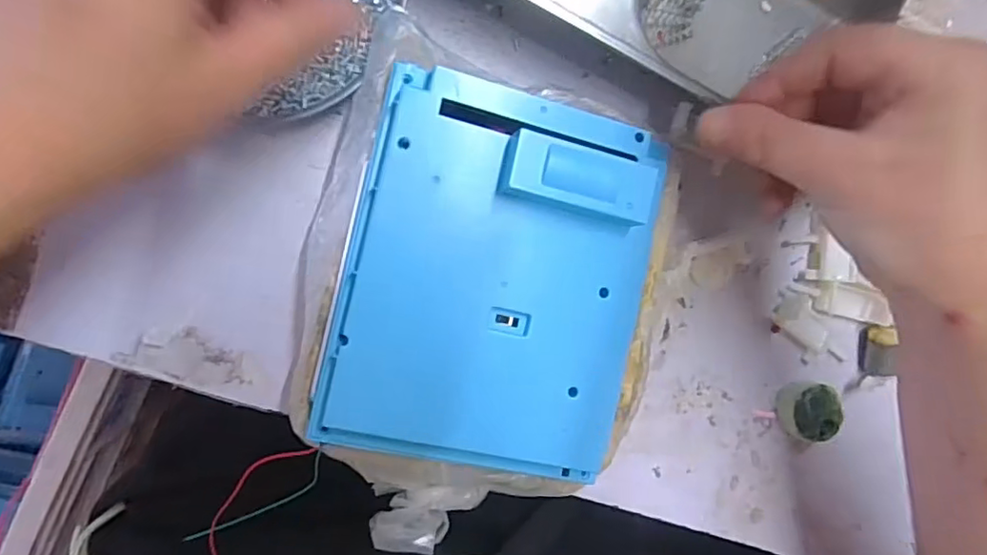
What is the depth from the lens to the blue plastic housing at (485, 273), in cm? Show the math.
Opposite edges: (534, 94), (451, 463)
Actual size across the line of sight ≈ 15.7 cm
Size in pixels = √((534 − 451)² + (463 − 94)²) = 378 px
Focal length ≈ 590 px
Distance from the camera = focal length × actual size / size in pixels = 590 × 15.7 / 378 = 24.5 cm
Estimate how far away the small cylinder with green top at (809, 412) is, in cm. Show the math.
Opposite edges: (774, 411), (844, 411)
Actual size across the line of sight ≈ 4.0 cm
Size in pixels = 844 − 774 = 70 px
Distance from the camera = focal length × actual size / size in pixels = 590 × 4.0 / 70 = 33.7 cm
